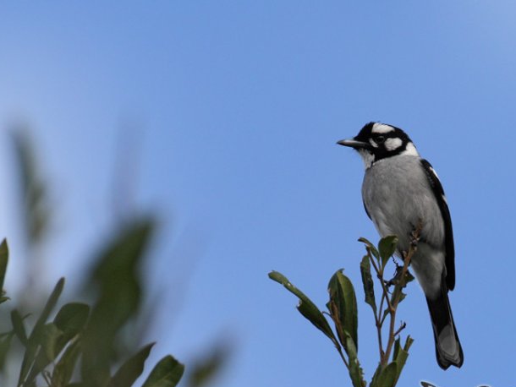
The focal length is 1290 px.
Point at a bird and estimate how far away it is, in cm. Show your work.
Pixel: (401, 215)
Endpoints: (376, 122), (462, 364)
Apparent span = sqrt((462 - 376)**2 + (364 - 122)**2) = 257 px
Real span ~ 14.0 cm
Depth = focal length * real span / apparent span = 1290 * 14.0 / 257 = 70.3 cm
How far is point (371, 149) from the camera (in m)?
0.721
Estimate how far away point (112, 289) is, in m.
0.299
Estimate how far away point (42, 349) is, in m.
0.323
